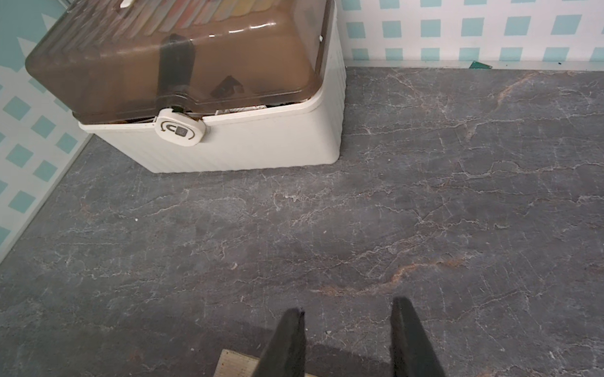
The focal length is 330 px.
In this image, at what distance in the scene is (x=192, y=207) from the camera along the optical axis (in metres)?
0.505

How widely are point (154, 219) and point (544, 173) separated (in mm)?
528

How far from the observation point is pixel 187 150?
453 millimetres

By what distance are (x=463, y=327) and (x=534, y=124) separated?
10.09 inches

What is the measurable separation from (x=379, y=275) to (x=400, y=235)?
0.051 meters

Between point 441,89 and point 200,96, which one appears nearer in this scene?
point 200,96

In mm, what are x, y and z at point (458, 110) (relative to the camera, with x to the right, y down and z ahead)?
(223, -104, 435)

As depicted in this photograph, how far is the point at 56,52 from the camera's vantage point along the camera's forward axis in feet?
1.196

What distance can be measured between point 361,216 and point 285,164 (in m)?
0.129

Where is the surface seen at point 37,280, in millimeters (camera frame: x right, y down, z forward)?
(-372, 117, 533)

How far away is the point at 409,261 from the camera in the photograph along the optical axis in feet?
1.217

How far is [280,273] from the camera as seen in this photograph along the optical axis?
417mm

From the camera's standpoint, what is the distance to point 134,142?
45.6cm

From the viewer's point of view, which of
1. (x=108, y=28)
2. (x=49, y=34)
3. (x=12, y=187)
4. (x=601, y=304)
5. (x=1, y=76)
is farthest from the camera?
(x=12, y=187)

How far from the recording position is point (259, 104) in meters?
0.348

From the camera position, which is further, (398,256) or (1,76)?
(1,76)

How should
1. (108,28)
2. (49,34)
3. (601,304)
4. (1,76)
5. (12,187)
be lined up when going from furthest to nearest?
(12,187)
(1,76)
(49,34)
(108,28)
(601,304)

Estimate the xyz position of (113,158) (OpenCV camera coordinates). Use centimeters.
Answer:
(-32.4, -5.3, 61.0)

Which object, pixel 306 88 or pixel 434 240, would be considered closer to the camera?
pixel 306 88

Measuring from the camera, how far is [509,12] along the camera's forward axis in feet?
1.340

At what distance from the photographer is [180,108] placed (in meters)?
0.372

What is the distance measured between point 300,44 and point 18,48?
58.1cm

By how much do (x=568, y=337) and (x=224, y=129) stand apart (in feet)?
1.319
